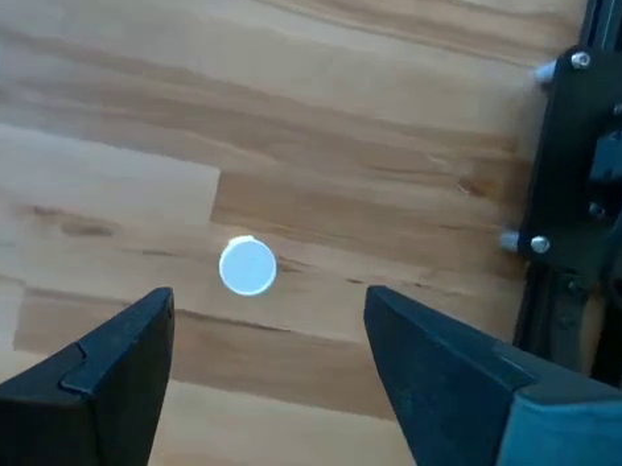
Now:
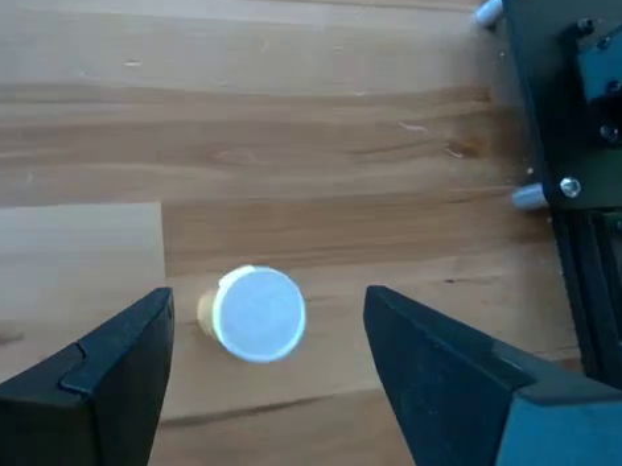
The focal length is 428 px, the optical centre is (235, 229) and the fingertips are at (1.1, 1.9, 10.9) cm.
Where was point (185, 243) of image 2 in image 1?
[228, 202]
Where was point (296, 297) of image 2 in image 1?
[272, 263]
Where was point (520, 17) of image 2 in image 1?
[564, 90]
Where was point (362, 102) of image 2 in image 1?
[402, 129]
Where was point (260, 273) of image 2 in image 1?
[254, 244]
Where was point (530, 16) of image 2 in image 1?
[573, 91]
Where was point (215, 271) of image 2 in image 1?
[246, 226]
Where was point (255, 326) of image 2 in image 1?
[244, 273]
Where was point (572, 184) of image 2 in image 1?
[543, 242]
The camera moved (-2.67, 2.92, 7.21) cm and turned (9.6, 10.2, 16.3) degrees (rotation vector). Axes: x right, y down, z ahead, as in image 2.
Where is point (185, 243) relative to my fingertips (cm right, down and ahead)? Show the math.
In image 1: (228, 202)
Lens distortion: small
Corrected for the turn = (228, 202) rotated by (-9.6, -10.2, -16.3) degrees = (154, 287)
Disparity in y = 287 - 243 = 44 px
Pixels from centre = 287 - 229 = 58 px
Depth = (focal length * move down - pixels from centre * move ahead) / disparity = (428 * 2.92 - 58 * 7.21) / 44 = (1249.76 - 418.18) / 44 = 831.58 / 44 = 18.9 cm
Right of the camera = (x - centre x) * depth / focal length = (185 - 235) * 18.9 / 428 = -2.2 cm
Down from the camera = (y - centre y) * depth / focal length = (243 - 229) * 18.9 / 428 = 0.6 cm
Offset = (right, down, depth) - fingertips = (-2.2, 0.6, 18.9) - (1.1, 1.9, 10.9) = (-3.3, -1.3, 8.0) cm
If I closed now, would that point be between the fingertips? no
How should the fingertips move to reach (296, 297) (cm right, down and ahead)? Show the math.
In image 1: (272, 263)
Lens distortion: small
Corrected for the turn = (272, 263) rotated by (-9.6, -10.2, -16.3) degrees = (215, 335)
Disparity in x = 215 - 296 = -81 px
Pixels from centre = 215 - 235 = -20 px
Depth = (focal length * move right - pixels from centre * move ahead) / disparity = (428 * (-2.67) - (-20) * 7.21) / (-81) = (-1142.76 - (-144.2)) / (-81) = -998.56 / (-81) = 12.3 cm
Right of the camera = (x - centre x) * depth / focal length = (296 - 235) * 12.3 / 428 = 1.8 cm
Down from the camera = (y - centre y) * depth / focal length = (297 - 229) * 12.3 / 428 = 2.0 cm
Offset = (right, down, depth) - fingertips = (1.8, 2.0, 12.3) - (1.1, 1.9, 10.9) = (0.7, 0.1, 1.4) cm
If I closed now, would that point be between the fingertips? maybe
